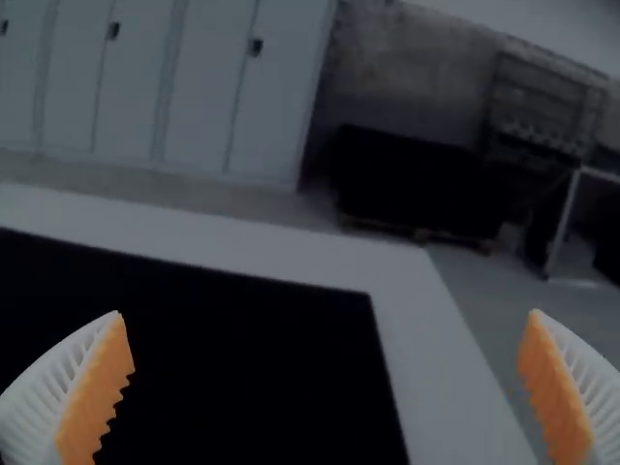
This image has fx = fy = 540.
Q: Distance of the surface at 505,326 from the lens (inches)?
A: 90.4 in.
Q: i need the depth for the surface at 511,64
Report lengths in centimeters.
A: 332.1 cm.
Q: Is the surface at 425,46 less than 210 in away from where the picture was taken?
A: Yes.
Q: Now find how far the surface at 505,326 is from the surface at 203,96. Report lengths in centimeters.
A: 220.4 cm.
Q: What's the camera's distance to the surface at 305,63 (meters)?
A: 3.096 m.
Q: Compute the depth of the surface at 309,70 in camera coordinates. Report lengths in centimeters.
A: 311.7 cm.
